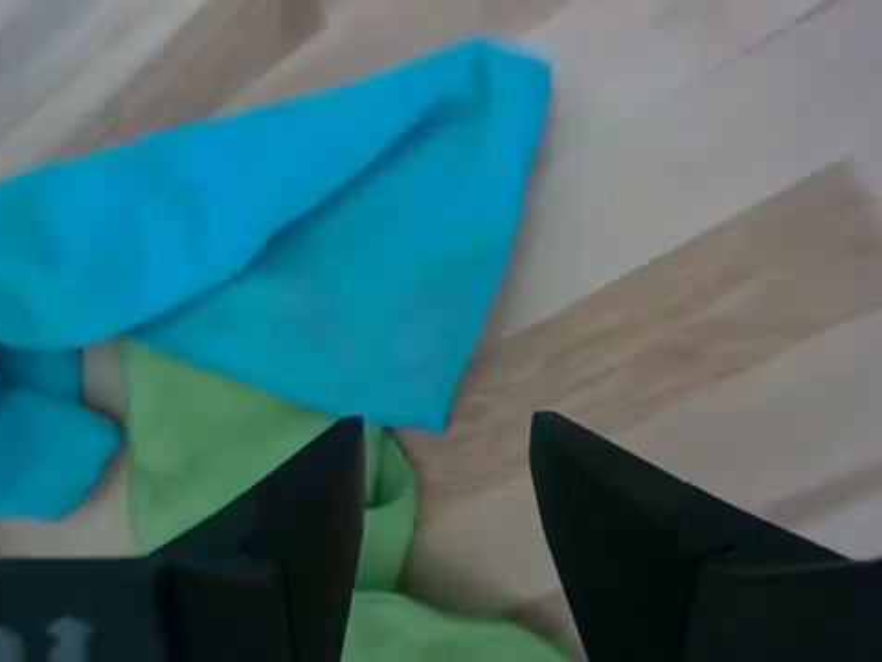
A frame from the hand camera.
### Tell me how far the end effector's fingertips are from the lime green towel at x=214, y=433.
around 143 mm

